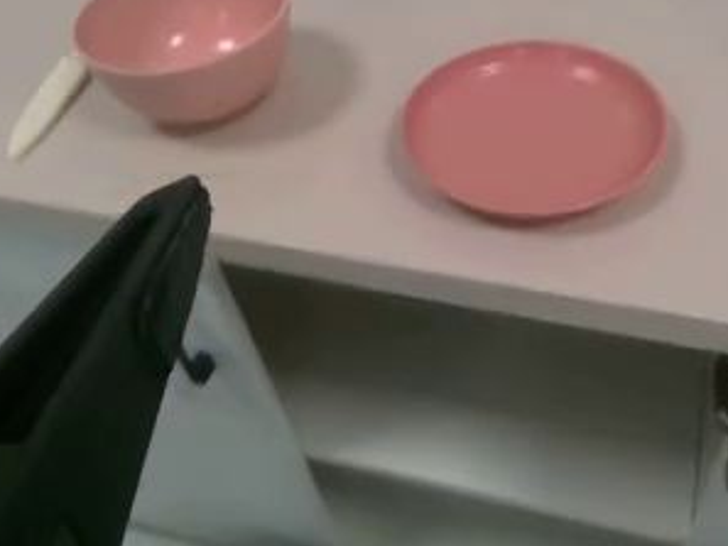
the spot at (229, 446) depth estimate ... 805 mm
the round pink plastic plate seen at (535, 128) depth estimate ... 515 mm
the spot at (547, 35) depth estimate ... 573 mm
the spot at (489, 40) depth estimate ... 579 mm
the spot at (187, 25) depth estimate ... 600 mm
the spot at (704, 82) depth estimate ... 514 mm
